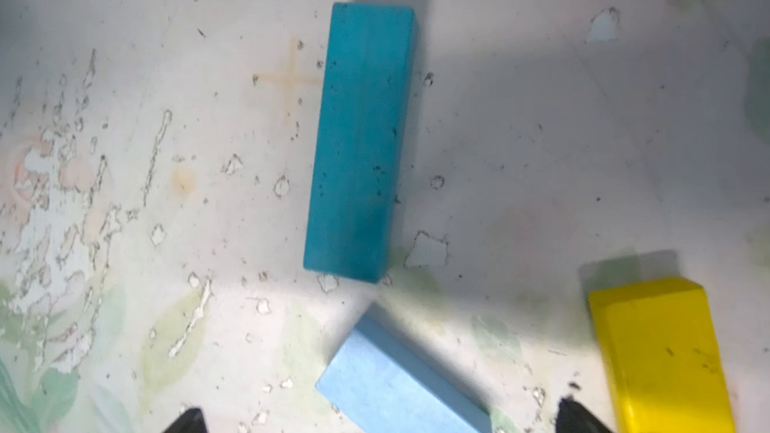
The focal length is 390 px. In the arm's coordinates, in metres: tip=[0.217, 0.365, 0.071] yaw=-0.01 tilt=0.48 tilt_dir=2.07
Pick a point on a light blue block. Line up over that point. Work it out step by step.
Light blue block: at (403, 409)
Going straight down, the gripper lands at: (417, 326)
Offset right in the image: about -0.004 m
Offset up in the image: about -0.024 m
Image right, in the arm's axes = (cos(yaw), sin(yaw)) = (cos(-0.01), sin(-0.01)) = (1.000, -0.010)
Image up, in the arm's axes = (-sin(yaw), cos(yaw)) = (0.010, 1.000)
Move = offset right * image right + offset up * image up = -0.004 * (1.000, -0.010) + (-0.024) * (0.010, 1.000) = (-0.004, -0.024) m
New position = tip + move = (0.217, 0.365) + (-0.004, -0.024) = (0.213, 0.341) m
Length of the move = sqrt((-0.004)^2 + (-0.024)^2) = 0.024 m
Already lined up (within 0.02 m)? 0.024 >= 0.02, so no
